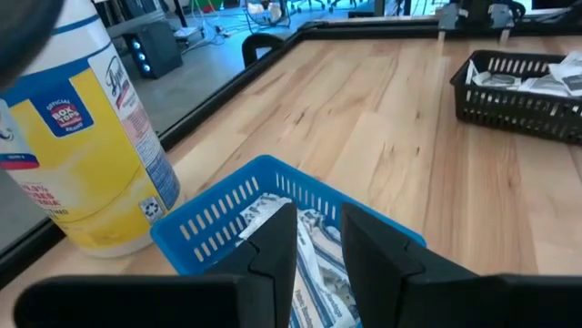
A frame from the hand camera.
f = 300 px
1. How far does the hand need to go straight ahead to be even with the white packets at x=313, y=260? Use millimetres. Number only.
56
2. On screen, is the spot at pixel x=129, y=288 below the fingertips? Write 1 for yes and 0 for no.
1
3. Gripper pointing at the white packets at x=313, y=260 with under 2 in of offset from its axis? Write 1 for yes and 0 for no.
0
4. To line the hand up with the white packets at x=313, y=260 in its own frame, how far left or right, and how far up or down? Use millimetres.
2 right and 61 down
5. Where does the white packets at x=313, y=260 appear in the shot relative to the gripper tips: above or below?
below
